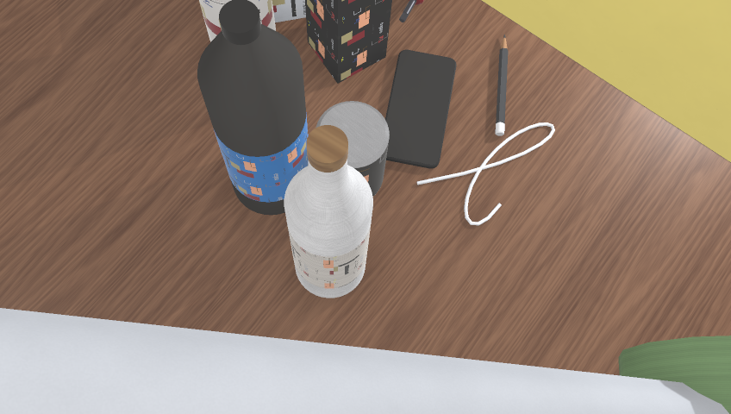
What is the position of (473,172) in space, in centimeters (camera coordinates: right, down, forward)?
(12.2, -4.0, 87.0)

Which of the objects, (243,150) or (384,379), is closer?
(384,379)

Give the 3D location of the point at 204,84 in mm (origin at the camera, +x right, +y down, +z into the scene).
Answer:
(-132, -100, 629)

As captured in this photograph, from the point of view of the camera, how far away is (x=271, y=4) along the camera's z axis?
2.701 ft

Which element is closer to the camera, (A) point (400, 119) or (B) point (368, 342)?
(B) point (368, 342)

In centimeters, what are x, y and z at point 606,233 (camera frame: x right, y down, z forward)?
(26.7, 2.9, 85.3)

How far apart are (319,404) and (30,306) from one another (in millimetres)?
647

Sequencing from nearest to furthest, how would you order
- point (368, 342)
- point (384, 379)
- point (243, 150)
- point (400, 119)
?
point (384, 379) → point (243, 150) → point (368, 342) → point (400, 119)

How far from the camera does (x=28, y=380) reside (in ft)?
0.698

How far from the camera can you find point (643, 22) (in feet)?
4.173

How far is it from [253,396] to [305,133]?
511mm

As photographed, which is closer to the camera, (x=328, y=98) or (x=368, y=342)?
(x=368, y=342)

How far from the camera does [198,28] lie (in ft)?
3.040

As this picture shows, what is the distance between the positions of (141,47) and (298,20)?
0.190 metres

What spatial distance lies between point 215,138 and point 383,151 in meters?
0.223

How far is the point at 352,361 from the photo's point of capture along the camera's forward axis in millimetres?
270

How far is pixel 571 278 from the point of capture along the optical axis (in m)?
0.833

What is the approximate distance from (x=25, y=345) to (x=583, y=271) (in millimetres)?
701

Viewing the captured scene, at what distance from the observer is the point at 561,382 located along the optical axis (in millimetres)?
308

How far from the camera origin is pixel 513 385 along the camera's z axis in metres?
0.291

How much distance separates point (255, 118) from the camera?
0.631 metres

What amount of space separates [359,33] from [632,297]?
41.0cm

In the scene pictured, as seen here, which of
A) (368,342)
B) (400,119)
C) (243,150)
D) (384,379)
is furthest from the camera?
(400,119)
